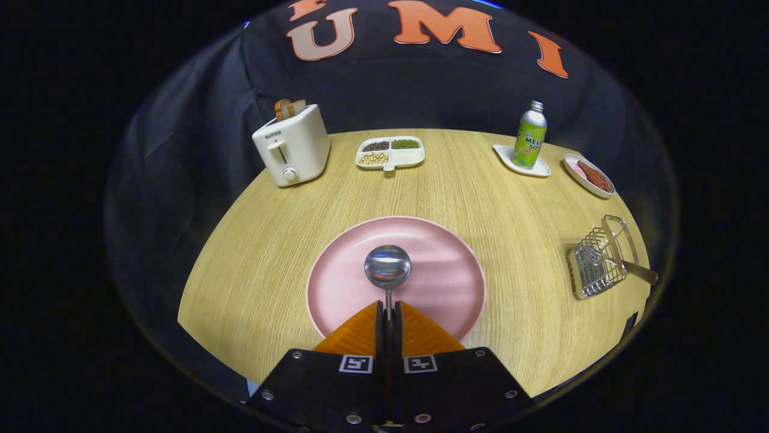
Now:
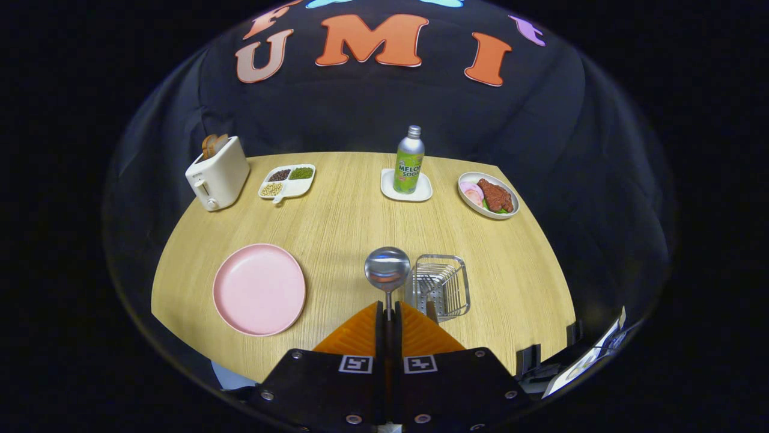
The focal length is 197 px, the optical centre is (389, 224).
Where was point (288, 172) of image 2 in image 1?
[386, 143]
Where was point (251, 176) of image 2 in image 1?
[333, 150]
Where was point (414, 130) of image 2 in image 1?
[538, 104]
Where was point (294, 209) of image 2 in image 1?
[413, 179]
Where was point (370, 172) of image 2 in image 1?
[480, 147]
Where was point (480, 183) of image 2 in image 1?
[580, 164]
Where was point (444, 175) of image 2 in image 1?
[546, 156]
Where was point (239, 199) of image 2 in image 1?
[325, 171]
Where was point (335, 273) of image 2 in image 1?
[498, 249]
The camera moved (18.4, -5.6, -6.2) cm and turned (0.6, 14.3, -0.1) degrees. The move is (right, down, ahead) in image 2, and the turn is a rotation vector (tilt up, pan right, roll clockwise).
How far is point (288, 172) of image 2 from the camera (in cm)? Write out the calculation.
In image 1: (386, 143)
Lens distortion: too large to triangulate
Estimated depth ≈ 52.1 cm
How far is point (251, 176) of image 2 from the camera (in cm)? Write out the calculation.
In image 1: (333, 150)
Lens distortion: too large to triangulate
Estimated depth ≈ 53.7 cm
